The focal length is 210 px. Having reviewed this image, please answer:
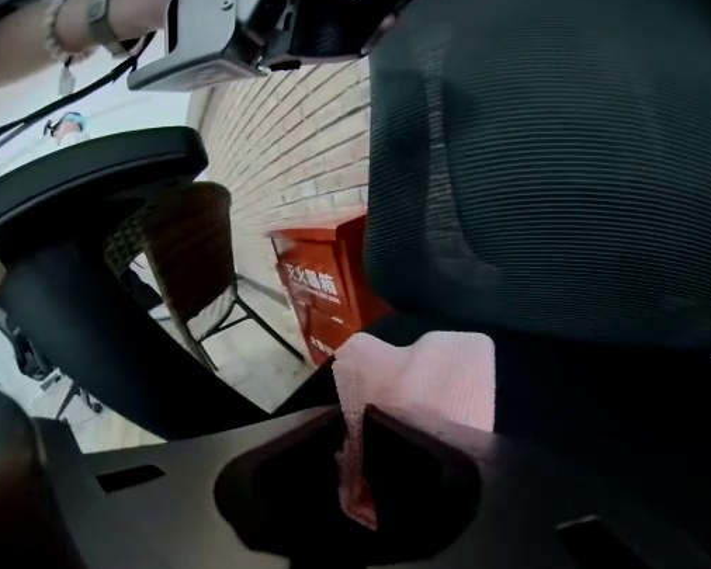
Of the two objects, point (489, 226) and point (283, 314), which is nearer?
point (489, 226)

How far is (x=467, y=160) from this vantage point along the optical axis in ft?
0.417

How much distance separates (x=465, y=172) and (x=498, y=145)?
0.094 ft

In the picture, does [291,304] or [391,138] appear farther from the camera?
[291,304]

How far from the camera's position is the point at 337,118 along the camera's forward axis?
47.9 cm

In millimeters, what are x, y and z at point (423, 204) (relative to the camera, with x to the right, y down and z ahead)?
(53, -62, 155)

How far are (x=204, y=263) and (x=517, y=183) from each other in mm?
542

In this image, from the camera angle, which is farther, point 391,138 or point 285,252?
point 285,252

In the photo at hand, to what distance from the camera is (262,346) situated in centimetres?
92.8

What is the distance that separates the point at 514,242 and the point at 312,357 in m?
0.758

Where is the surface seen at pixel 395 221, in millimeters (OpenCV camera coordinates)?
(33, -53, 172)

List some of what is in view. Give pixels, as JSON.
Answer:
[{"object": "small pink terry cloth", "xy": [423, 371]}]

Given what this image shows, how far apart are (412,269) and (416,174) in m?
0.079

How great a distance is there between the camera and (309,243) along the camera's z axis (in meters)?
0.402

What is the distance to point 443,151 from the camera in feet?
0.434

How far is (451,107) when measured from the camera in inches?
4.60

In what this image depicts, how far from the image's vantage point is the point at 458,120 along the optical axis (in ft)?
0.387

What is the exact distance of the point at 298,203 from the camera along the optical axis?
76.6 centimetres
